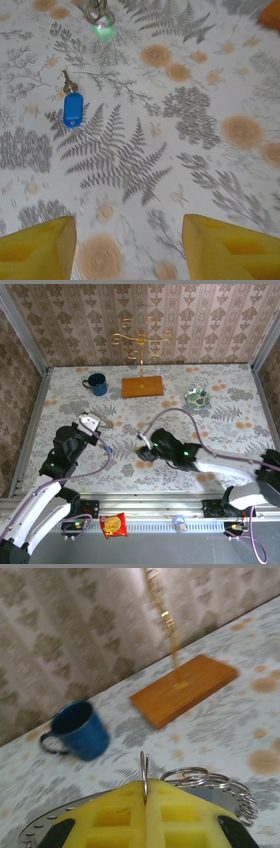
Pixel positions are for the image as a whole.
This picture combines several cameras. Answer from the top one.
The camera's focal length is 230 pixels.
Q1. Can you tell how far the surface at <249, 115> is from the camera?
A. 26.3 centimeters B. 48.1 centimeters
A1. A. 26.3 centimeters

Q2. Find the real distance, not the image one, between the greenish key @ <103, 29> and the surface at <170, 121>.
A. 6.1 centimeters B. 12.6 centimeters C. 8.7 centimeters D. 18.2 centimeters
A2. D. 18.2 centimeters

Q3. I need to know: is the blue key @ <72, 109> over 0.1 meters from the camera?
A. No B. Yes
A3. B. Yes

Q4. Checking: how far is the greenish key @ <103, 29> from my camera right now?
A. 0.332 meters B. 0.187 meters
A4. A. 0.332 meters

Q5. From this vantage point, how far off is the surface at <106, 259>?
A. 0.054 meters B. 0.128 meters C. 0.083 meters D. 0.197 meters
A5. D. 0.197 meters

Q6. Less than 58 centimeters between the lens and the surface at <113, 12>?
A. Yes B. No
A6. A. Yes

